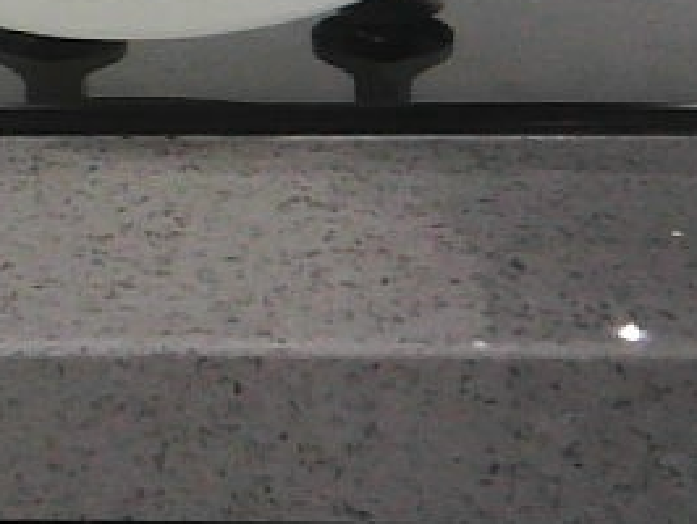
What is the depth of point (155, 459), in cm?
24.0
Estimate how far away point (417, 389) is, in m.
0.233
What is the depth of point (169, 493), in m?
0.243
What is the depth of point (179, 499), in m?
0.243
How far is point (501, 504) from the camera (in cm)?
24.3
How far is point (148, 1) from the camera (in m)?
0.259
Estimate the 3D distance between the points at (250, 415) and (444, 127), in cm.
10.2
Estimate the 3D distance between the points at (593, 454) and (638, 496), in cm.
1.3
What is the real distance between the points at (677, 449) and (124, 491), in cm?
10.2
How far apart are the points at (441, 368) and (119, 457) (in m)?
0.062
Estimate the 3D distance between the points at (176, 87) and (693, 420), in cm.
64.3
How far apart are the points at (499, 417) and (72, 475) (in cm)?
8.0
